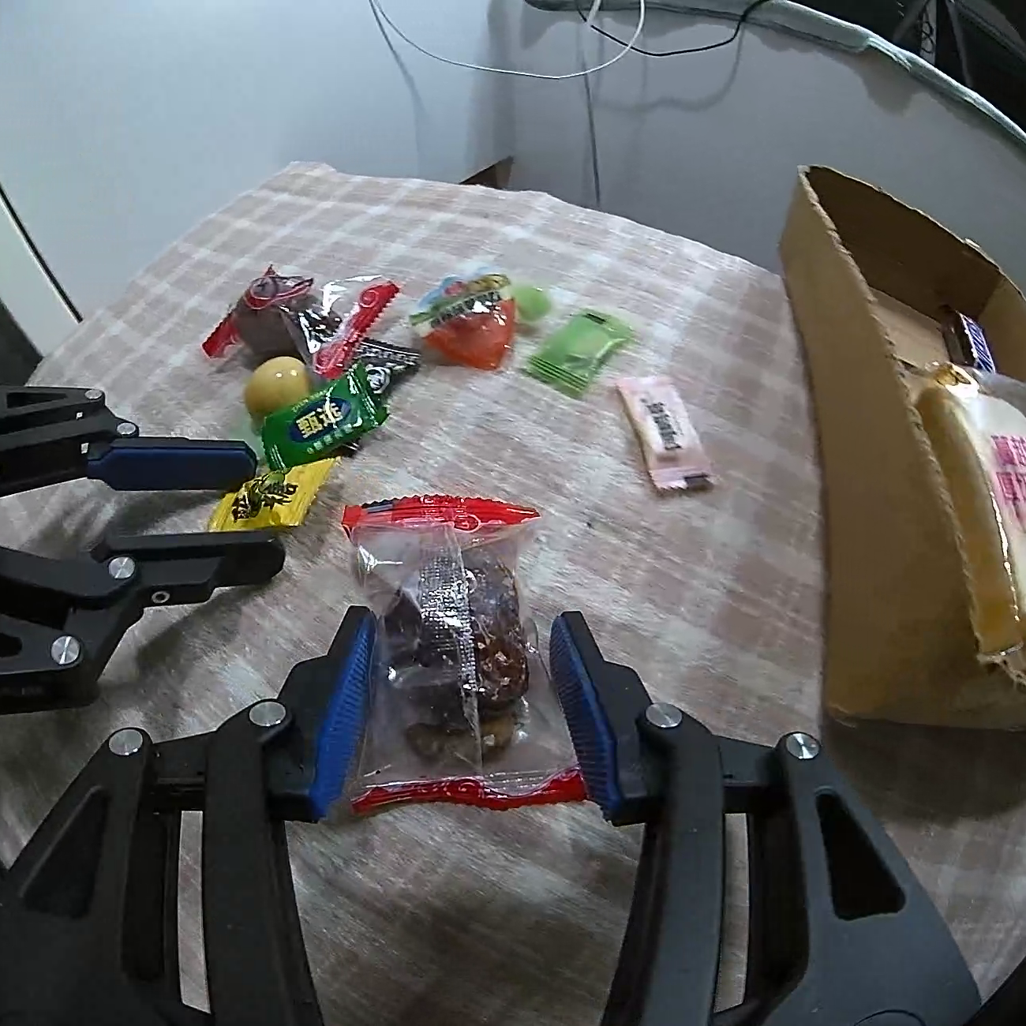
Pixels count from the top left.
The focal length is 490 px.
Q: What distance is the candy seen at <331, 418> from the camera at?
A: 15.5 cm.
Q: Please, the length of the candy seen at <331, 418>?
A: 4.2 cm.
